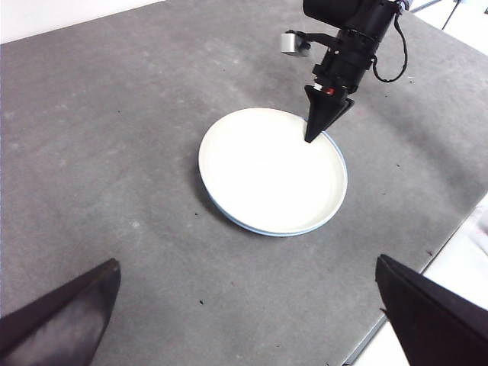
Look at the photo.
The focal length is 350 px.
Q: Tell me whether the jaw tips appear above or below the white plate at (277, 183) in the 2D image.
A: below
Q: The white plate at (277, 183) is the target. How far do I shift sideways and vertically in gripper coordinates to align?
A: 1.5 inches right and 4.1 inches down
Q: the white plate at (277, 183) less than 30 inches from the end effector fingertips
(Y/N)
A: Y
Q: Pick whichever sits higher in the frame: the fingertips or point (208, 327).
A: the fingertips
